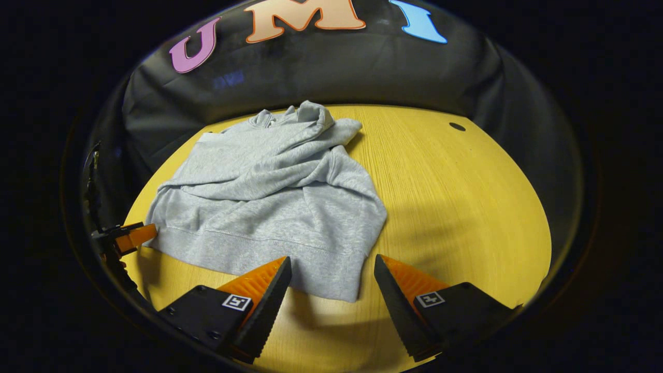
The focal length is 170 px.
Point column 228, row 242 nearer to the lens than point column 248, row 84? Yes
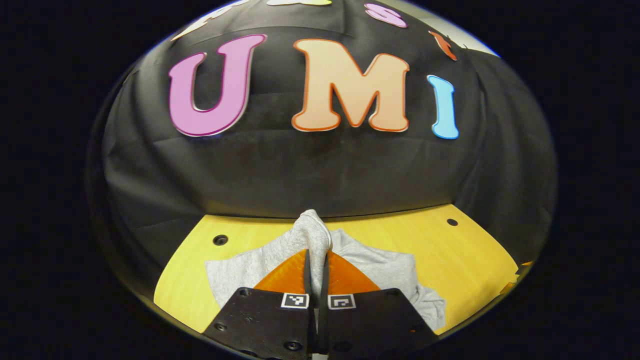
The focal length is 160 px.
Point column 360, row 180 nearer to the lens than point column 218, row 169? No
